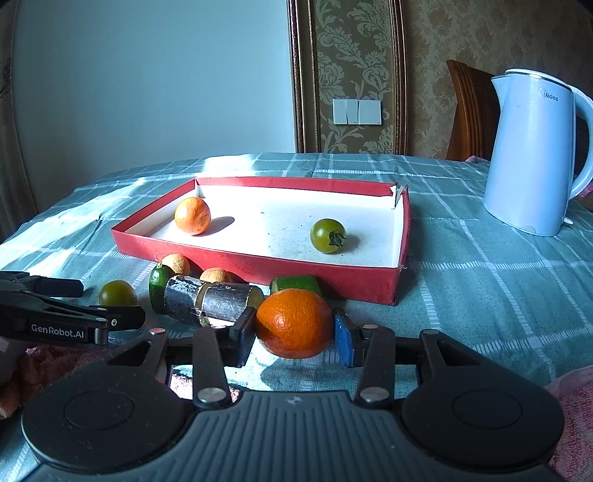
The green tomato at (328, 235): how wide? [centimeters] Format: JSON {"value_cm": 3.3}
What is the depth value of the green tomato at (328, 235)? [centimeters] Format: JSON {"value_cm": 25.6}
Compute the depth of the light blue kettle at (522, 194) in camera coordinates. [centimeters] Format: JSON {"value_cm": 28.4}
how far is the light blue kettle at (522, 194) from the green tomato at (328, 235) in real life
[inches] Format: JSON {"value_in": 11.6}
